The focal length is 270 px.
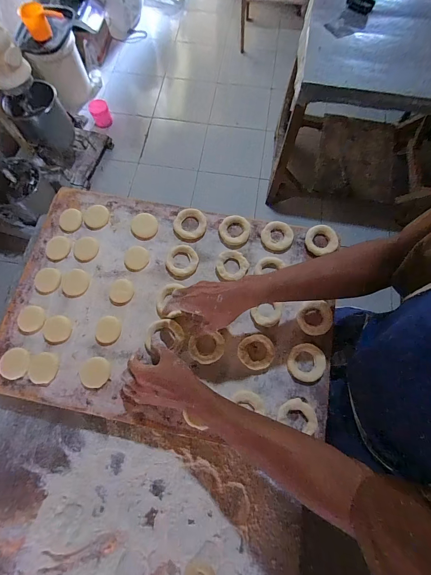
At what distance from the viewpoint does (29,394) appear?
1.577 ft

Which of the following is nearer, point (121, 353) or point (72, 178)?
point (121, 353)

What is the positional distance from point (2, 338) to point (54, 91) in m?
1.541

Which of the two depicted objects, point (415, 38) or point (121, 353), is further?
point (415, 38)

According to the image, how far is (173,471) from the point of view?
474 millimetres

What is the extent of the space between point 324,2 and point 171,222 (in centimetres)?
134.8

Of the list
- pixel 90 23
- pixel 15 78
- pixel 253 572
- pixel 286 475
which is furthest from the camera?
pixel 90 23

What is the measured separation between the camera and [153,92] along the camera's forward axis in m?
2.286

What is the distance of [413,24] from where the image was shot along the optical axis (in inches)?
44.86

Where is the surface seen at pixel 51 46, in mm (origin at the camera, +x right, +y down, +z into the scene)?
(-1071, -1577, 1792)

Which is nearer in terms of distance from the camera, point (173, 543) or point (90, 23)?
point (173, 543)

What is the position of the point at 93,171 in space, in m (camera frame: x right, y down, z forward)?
(-0.762, -0.726, 1.715)

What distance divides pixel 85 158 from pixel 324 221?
1.541 m

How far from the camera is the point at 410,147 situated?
1568 mm

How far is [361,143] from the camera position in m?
1.492

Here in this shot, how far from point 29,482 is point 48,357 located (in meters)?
0.212

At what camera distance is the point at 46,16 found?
168.5 centimetres

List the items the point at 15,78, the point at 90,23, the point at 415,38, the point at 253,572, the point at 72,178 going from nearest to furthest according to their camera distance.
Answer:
the point at 253,572 < the point at 415,38 < the point at 15,78 < the point at 72,178 < the point at 90,23

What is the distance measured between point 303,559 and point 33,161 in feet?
6.304

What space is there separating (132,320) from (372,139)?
65.57 inches

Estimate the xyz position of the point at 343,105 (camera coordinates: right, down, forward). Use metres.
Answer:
(0.527, -0.752, 1.132)

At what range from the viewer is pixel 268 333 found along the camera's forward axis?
19.72 inches

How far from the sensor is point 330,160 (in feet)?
5.025
